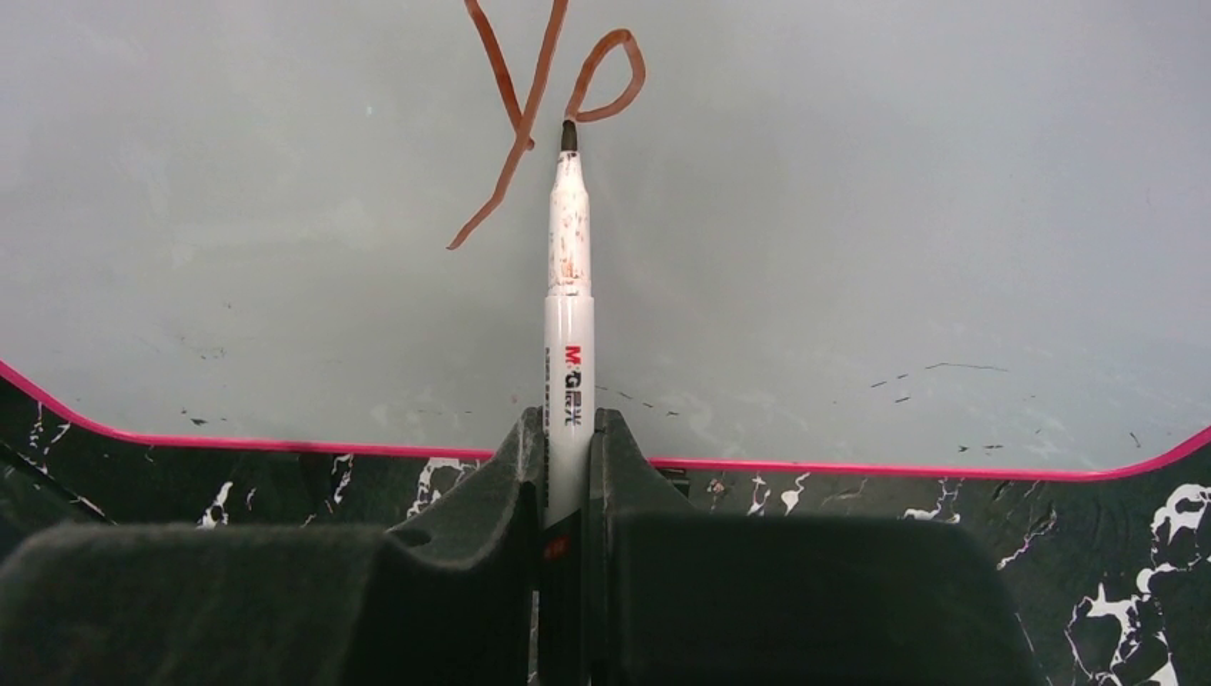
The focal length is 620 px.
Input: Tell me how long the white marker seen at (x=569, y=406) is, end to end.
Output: ~0.077 m
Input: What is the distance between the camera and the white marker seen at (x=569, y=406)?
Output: ~0.118 m
